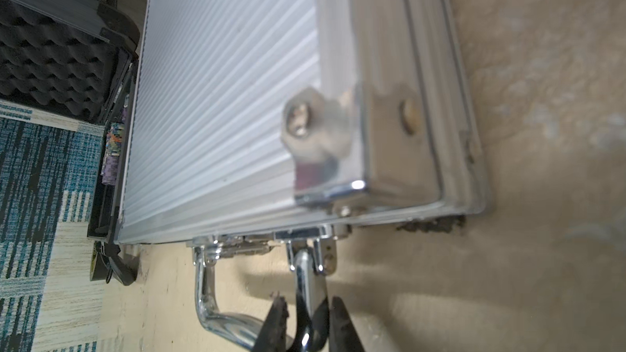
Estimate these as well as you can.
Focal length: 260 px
- planar fingertip move to the ribbed silver case at (279, 13): 0.3 inches left / 3.5 inches up
